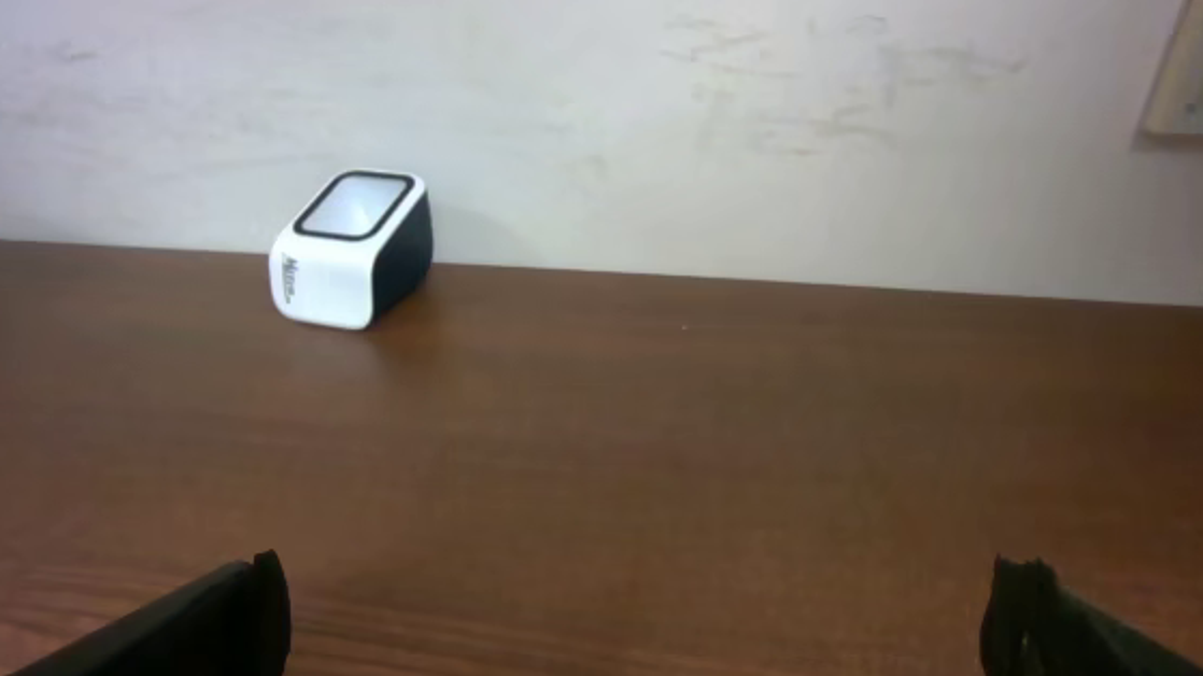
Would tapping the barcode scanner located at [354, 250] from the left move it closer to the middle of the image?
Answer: Yes
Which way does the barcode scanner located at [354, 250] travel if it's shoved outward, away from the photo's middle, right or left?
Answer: Left
